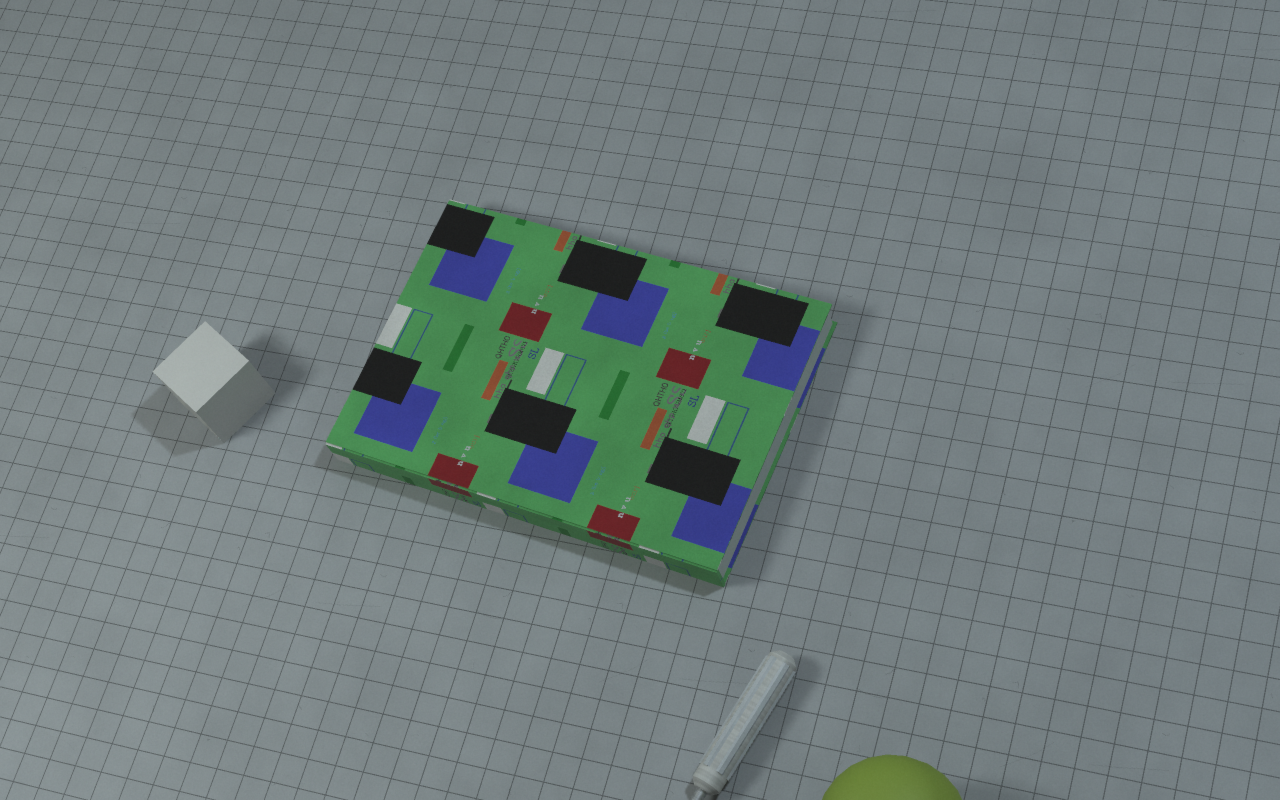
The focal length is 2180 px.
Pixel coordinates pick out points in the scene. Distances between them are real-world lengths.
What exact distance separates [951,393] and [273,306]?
37.3 centimetres

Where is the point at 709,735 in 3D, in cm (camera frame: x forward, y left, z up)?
(102.3, -3.3, -15.7)

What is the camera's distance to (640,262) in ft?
3.684

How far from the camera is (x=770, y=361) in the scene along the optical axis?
42.55 inches

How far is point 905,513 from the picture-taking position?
1.051 m

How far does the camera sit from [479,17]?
48.97 inches

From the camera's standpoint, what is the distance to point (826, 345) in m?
1.100

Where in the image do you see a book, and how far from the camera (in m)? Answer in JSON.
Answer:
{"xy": [586, 388], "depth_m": 1.097}

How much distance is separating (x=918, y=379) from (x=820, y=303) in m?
0.062

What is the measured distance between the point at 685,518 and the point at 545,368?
0.377ft

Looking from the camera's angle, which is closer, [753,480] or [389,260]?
[753,480]

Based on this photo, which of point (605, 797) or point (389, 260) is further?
point (389, 260)

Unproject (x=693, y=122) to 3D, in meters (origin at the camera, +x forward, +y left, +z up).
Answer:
(1.179, -0.029, 0.150)

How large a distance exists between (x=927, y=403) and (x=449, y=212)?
27.8 centimetres

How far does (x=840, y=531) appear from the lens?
3.458 ft

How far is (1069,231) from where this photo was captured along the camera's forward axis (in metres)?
1.099

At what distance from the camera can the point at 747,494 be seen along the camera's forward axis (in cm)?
105.1
